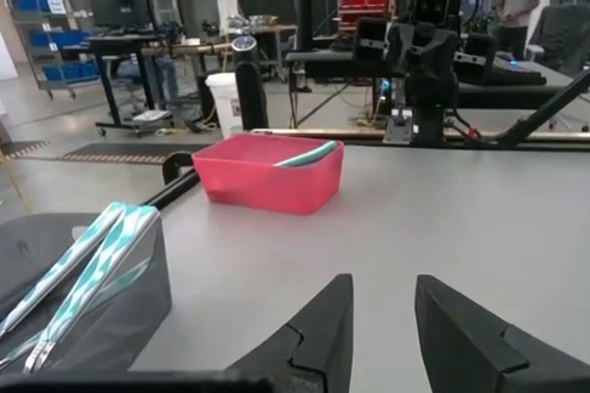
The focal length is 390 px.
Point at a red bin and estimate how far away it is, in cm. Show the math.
Pixel: (242, 181)
Endpoints: (196, 166), (339, 179)
Span in the image = √((339 − 196)² + (179 − 166)²) = 144 px
Actual span ≈ 19.6 cm
Depth = focal length × actual span ÷ span in the image = 390 × 19.6 ÷ 144 = 53.1 cm
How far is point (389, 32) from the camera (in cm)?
51.5
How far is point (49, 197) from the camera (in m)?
2.75
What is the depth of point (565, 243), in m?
0.43
